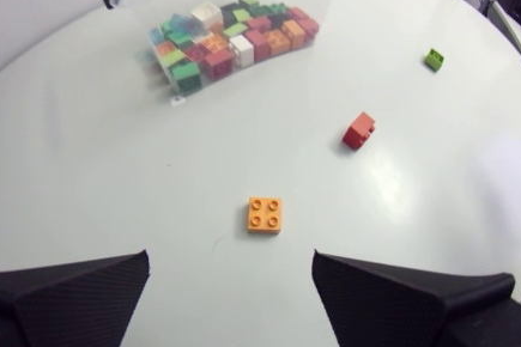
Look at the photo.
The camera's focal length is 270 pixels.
Which side of the green brick near (434, 60) do I nudge, left or right, so it ends up closer to the middle of the image?
a) left
b) right
b)

If objects in the photo were listed from top to bottom, which of the square orange four-stud Duplo brick near (262, 223) or the lime-green brick near (236, 29) would come later?
a) the lime-green brick
b) the square orange four-stud Duplo brick
b)

If the lime-green brick near (236, 29) and the green brick near (434, 60) traded places, would the lime-green brick near (236, 29) end up to the left or right of the green brick near (434, 60)?
a) right
b) left
a)

Working up from the photo's lower edge, would the lime-green brick near (236, 29) be met later than the square orange four-stud Duplo brick near (262, 223)?
a) no
b) yes
b)

